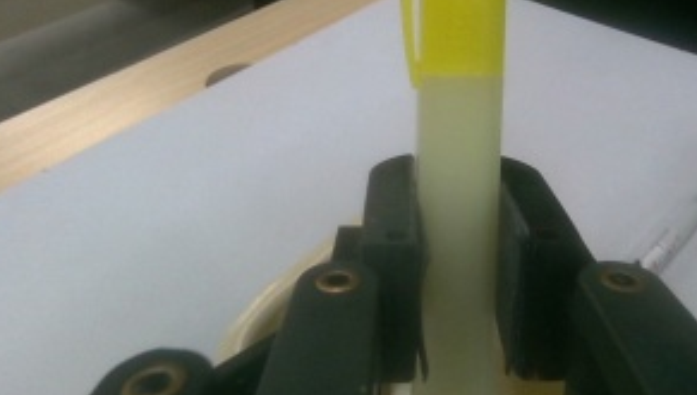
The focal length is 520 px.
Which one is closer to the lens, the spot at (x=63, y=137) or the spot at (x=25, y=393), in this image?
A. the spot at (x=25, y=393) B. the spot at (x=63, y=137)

A.

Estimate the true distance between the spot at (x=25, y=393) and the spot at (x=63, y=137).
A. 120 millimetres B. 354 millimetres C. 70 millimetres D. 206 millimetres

D.

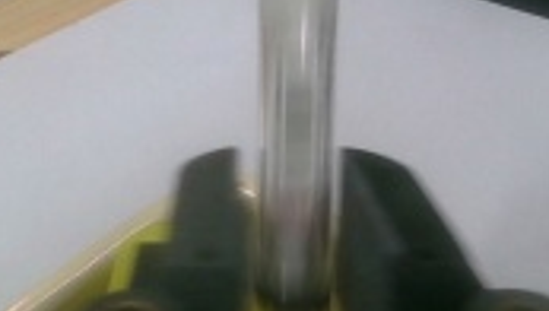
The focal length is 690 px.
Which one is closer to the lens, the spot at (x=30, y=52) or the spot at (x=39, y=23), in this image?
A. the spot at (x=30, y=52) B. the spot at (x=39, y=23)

A.

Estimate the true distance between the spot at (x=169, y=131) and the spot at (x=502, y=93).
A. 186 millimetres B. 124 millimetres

A.

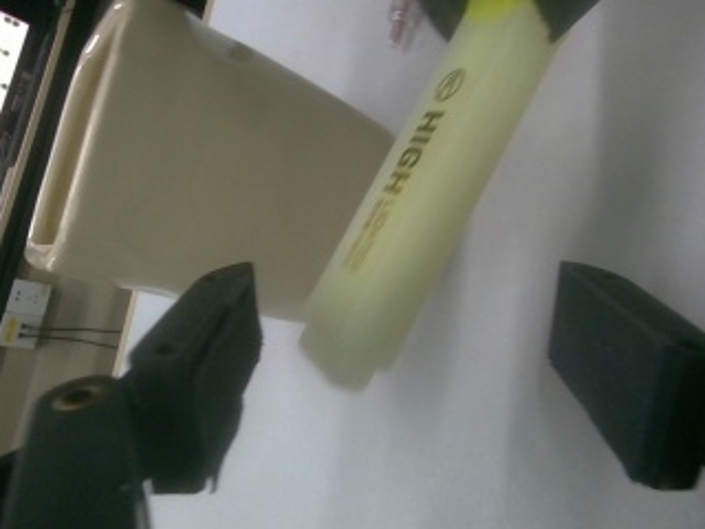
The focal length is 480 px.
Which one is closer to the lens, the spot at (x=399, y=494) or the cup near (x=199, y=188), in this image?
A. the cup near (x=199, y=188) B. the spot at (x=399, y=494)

A.

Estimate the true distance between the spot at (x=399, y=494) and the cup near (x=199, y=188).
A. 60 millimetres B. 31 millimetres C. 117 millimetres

C.

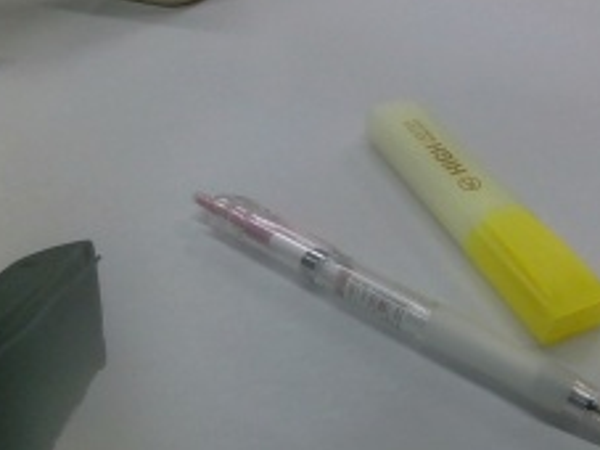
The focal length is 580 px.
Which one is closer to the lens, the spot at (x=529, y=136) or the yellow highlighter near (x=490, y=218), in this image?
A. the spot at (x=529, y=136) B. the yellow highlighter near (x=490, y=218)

B.

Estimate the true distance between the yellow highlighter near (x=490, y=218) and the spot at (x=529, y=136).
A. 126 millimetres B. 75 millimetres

B.

